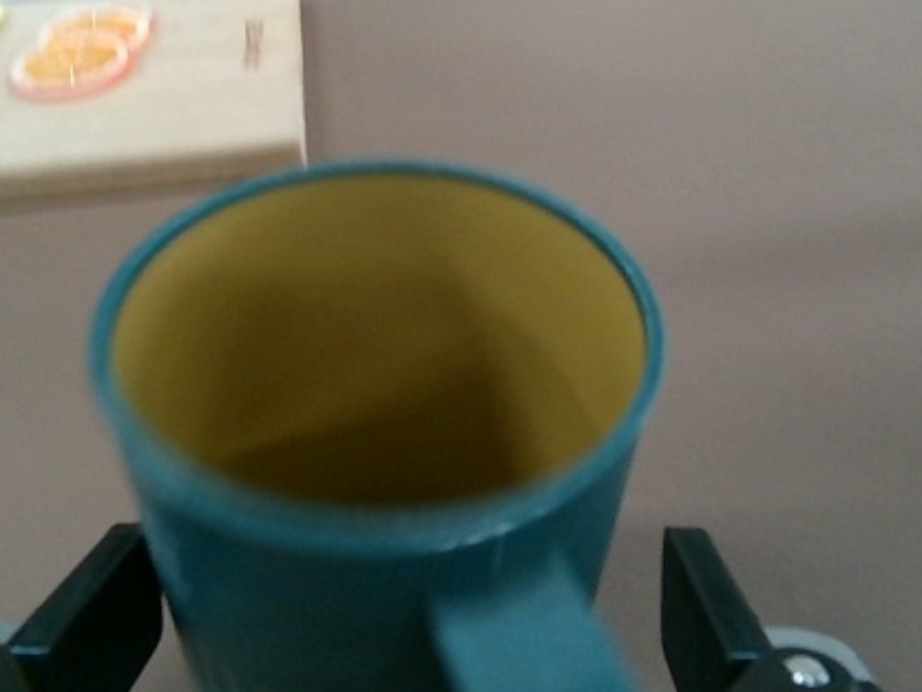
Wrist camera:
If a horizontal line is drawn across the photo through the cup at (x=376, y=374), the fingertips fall below it.
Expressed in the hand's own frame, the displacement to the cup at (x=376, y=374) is 1 centimetre to the left, 4 centimetres up and 1 centimetre forward.
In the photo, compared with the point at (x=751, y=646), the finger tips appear higher.
